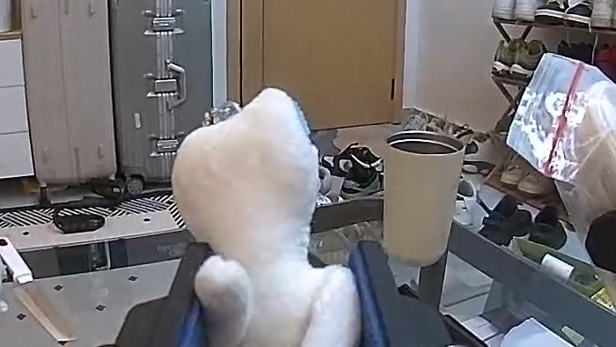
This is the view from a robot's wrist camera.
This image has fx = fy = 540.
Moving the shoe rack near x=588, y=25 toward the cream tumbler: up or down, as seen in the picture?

down

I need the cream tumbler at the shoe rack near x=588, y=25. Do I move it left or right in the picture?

right

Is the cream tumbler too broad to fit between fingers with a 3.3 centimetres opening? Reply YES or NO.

YES.

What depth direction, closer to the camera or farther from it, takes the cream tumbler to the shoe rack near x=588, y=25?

farther

